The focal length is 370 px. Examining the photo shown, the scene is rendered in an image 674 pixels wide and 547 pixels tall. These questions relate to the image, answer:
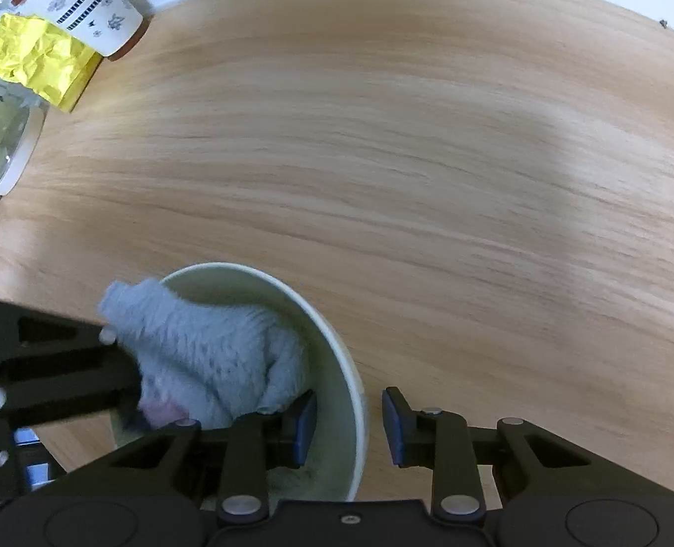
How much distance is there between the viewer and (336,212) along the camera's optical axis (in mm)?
190

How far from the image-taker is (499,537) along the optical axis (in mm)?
42

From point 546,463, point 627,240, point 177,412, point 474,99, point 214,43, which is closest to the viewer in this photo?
point 546,463

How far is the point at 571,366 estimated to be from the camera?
0.137 m

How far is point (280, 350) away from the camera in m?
0.124

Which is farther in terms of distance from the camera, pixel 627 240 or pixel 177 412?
pixel 627 240

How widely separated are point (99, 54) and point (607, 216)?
0.537 metres

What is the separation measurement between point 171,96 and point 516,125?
0.261m

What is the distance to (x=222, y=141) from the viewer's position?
0.753 ft

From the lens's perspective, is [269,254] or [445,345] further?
[269,254]

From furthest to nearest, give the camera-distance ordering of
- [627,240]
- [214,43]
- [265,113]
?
[214,43]
[265,113]
[627,240]

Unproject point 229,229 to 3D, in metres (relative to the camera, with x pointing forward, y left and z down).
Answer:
(0.211, 0.063, -0.027)

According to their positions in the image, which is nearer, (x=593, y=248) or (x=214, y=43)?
(x=593, y=248)

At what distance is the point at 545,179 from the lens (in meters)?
0.157

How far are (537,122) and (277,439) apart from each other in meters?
0.188

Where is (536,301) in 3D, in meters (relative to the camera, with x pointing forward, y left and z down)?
(0.148, -0.089, 0.011)

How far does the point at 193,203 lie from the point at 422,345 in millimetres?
167

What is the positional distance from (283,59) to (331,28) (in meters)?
0.041

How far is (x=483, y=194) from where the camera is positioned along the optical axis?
0.166 m

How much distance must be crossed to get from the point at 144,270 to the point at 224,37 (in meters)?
0.205

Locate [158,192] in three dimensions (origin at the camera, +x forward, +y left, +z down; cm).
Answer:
(24.2, 12.9, -6.1)

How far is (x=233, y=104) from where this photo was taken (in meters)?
0.234

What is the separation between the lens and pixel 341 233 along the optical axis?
0.186 meters
